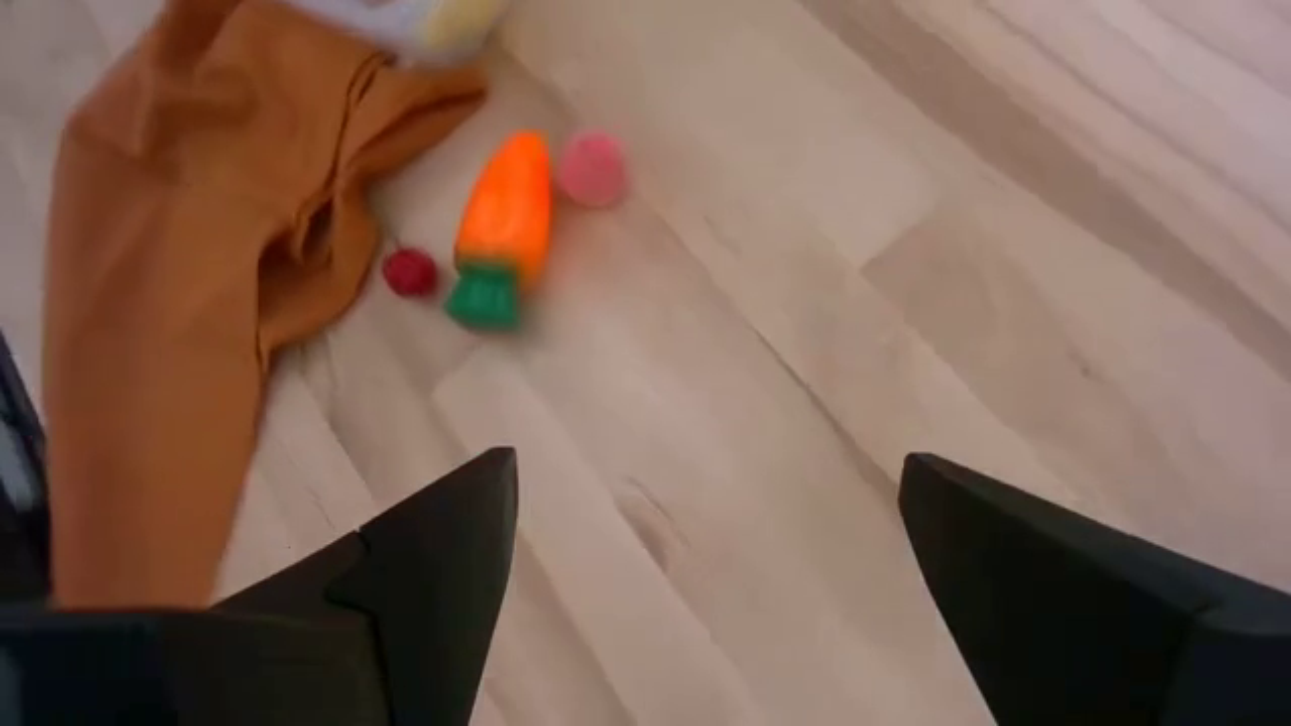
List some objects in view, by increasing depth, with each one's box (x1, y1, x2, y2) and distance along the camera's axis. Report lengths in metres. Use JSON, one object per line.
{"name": "orange toy carrot", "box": [446, 131, 551, 329], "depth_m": 0.273}
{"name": "pink ball", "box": [555, 131, 627, 208], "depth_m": 0.282}
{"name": "small red berry", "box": [381, 248, 438, 296], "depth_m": 0.300}
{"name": "orange cloth", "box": [44, 0, 482, 607], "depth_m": 0.340}

